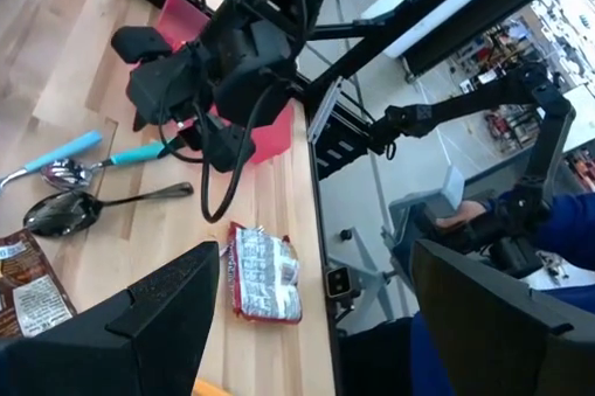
If the gripper must avoid moving toward the brown sachet at (23, 303), should it shift right or left in the camera image?

right

If the ramen packet at (262, 261) were picked up and set down right beside the brown sachet at (23, 303), would it have moved mostly away from the camera or toward the camera?

toward the camera

If the ramen packet at (262, 261) is dragged toward the teal plastic handle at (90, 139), which side of the ramen packet at (262, 261) trails, left or right?

right

Asked which side of the teal plastic handle the ramen packet at (262, 261) is on, which answer would be a lie, right or left?

left

A rangefinder aimed at the ramen packet at (262, 261) accidentally measured the brown sachet at (23, 303) instead. Is the resulting reading for the ramen packet at (262, 261) too high or too low?

too low

Suppose you trimmed away the left half of the picture. Would most of the brown sachet at (23, 303) remain?

no

